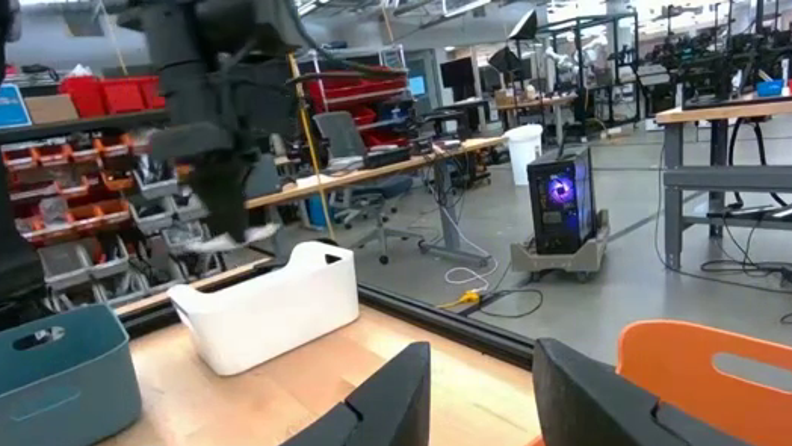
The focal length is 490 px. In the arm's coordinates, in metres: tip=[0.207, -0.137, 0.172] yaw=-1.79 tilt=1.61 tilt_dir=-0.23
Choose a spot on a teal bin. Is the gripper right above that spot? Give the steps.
Teal bin: pixel (49, 398)
Where the gripper would land: below the image
Offset right in the image ≈ -0.354 m
Offset up in the image ≈ 0.250 m
Image right, in the arm's axes = (cos(yaw), sin(yaw)) = (cos(-1.79), sin(-1.79)) = (-0.217, -0.976)
Image up, in the arm's axes = (-sin(yaw), cos(yaw)) = (0.976, -0.217)
Move = offset right · image right + offset up · image up = -0.354 · (-0.217, -0.976) + 0.250 · (0.976, -0.217) = (0.321, 0.291) m
Target = tip + move = (0.207, -0.137) + (0.321, 0.291) = (0.528, 0.154) m
Distance to move = √(0.321² + 0.291²) = 0.433 m
Lined up (within 0.02 m)? 0.433 ≥ 0.02, so no
